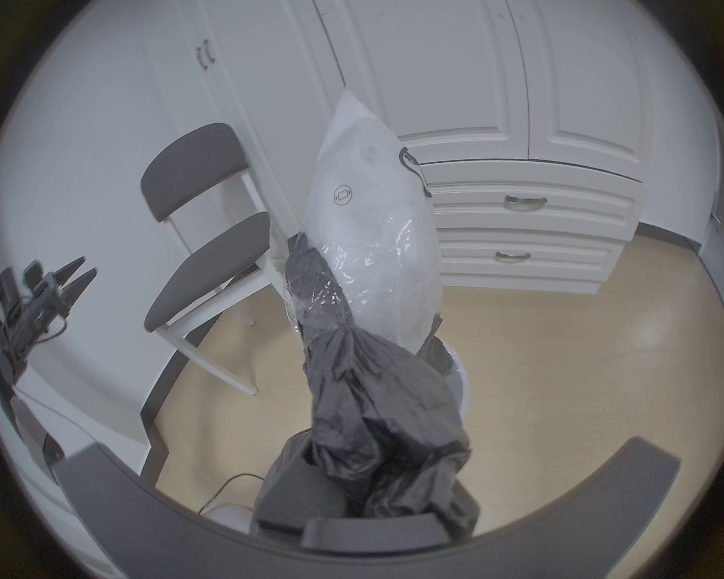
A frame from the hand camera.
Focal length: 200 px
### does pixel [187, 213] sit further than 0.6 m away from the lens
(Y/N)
Y.

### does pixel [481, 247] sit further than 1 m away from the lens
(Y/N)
N.

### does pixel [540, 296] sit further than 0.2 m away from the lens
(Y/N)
Y.

